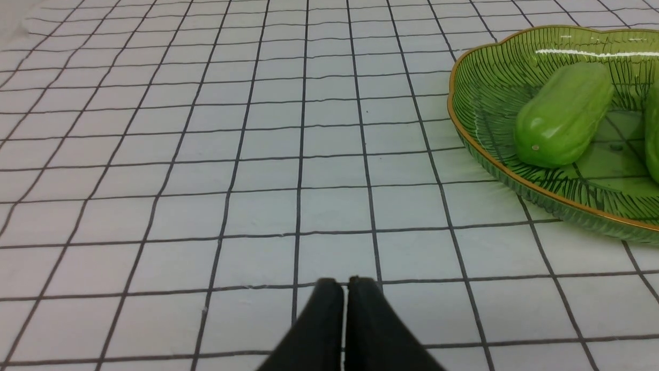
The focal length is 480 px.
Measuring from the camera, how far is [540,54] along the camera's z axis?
1.349 ft

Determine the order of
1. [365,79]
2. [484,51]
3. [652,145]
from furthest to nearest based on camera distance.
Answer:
[365,79], [484,51], [652,145]

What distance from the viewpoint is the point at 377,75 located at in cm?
44.5

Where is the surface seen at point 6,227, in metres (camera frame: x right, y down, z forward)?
(-0.206, 0.027, 0.311)

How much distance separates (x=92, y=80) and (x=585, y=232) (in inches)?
16.71

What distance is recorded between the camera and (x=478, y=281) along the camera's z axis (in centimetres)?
26.5

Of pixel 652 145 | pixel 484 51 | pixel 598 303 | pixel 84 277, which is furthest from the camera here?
pixel 484 51

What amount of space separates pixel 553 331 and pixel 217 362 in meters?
0.167

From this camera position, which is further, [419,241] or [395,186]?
[395,186]

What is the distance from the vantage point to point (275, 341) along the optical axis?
24.3cm

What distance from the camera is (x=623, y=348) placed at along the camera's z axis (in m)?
0.233

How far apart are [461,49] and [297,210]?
0.267 meters

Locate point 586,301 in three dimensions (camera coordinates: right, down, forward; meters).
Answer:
(0.135, 0.061, 0.253)

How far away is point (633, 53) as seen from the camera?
40.0cm

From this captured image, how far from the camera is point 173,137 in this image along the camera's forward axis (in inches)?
15.00

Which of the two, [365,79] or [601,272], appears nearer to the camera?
[601,272]

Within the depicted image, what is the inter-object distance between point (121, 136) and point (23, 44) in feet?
0.761

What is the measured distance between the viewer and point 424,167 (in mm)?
342

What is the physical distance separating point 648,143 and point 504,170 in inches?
4.27

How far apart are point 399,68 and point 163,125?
0.710 ft

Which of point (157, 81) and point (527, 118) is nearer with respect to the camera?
point (527, 118)

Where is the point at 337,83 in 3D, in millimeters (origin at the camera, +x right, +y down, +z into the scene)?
(7, -91, 435)

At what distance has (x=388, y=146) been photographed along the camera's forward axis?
364 mm
